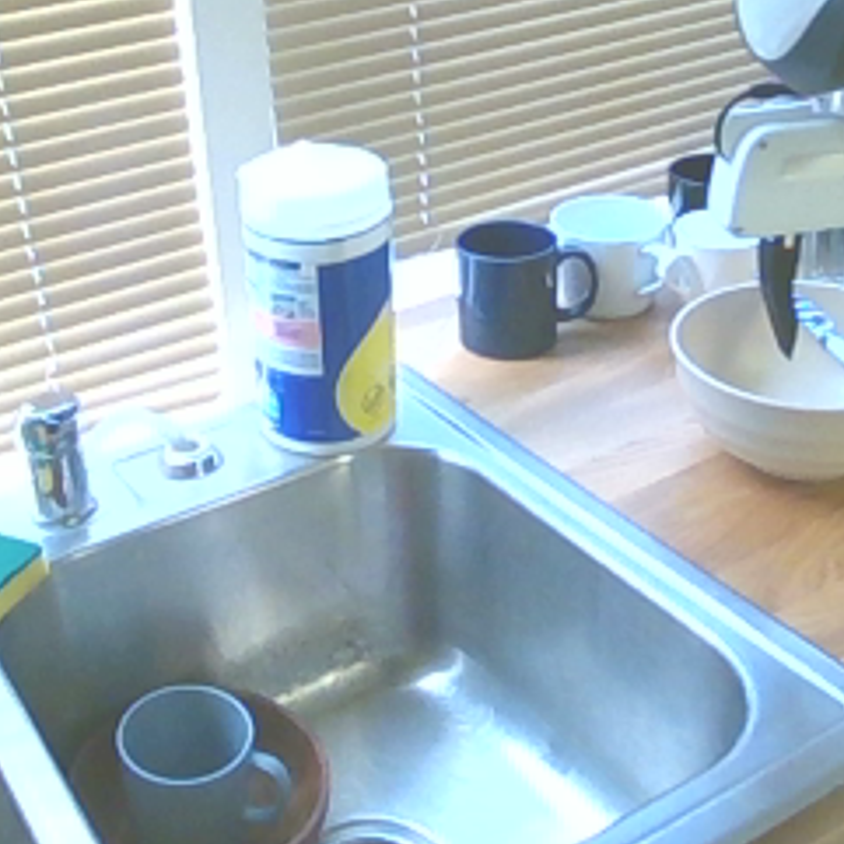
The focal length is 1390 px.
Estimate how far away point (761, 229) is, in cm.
84.9
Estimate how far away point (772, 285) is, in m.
0.884
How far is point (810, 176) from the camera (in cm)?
83.8
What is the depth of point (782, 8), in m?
0.676
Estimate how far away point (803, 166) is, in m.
0.837
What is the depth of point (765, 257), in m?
0.882
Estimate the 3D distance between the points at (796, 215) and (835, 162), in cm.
3.9
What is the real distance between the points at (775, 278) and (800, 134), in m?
0.101
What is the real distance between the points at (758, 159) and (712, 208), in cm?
4.4
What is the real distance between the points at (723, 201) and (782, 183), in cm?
3.7
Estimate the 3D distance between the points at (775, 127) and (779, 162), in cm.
2.5
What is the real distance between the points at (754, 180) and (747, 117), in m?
0.038
